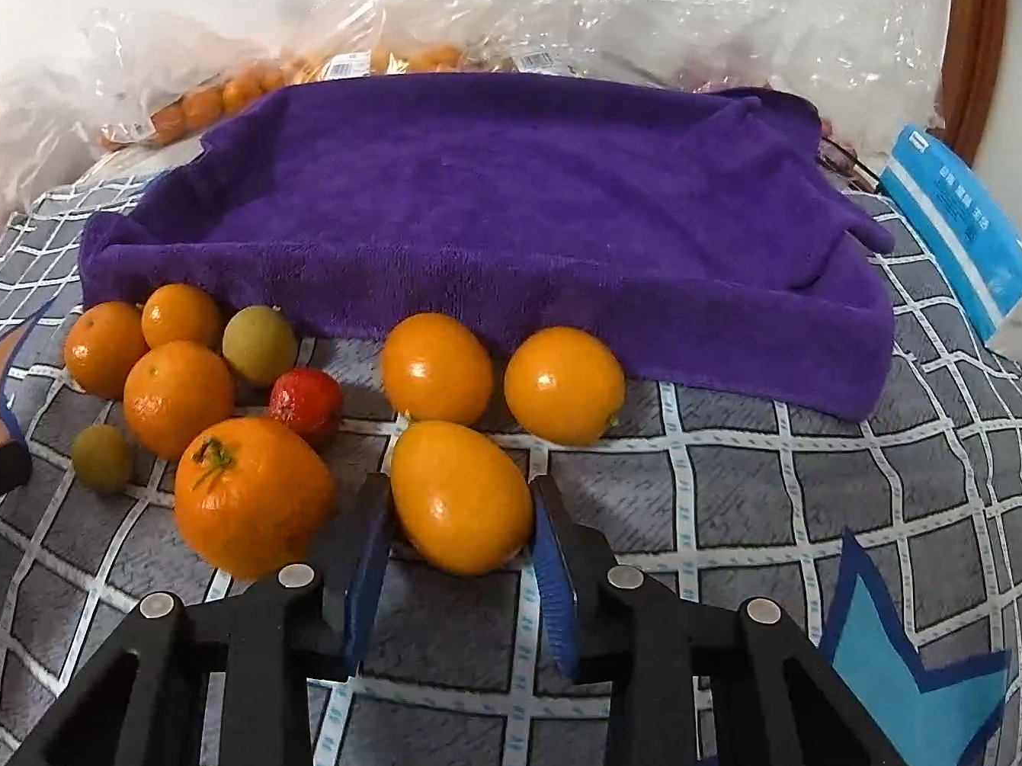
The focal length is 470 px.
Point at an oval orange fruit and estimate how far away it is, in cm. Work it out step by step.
Location: (437, 370)
Edges: (381, 362), (493, 372)
Size in pixels = √((493 − 381)² + (372 − 362)²) = 112 px
Real size ≈ 3.2 cm
Depth = focal length × real size / size in pixels = 470 × 3.2 / 112 = 13.4 cm
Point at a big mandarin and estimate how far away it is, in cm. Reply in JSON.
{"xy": [254, 491], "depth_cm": 9.5}
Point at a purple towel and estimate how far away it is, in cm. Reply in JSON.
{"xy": [678, 226], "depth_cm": 19.1}
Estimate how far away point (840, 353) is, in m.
0.12
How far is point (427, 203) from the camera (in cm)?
21.5
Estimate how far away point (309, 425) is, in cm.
12.9
